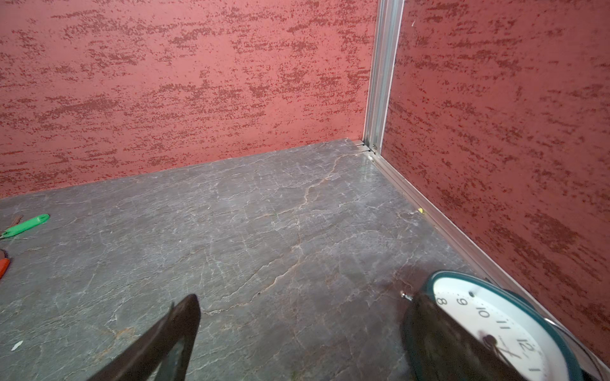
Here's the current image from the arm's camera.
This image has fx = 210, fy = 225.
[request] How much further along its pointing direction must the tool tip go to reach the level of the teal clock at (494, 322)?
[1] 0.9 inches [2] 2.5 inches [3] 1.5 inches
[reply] [1] 0.9 inches
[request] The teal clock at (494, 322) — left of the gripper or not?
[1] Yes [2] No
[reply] [2] No
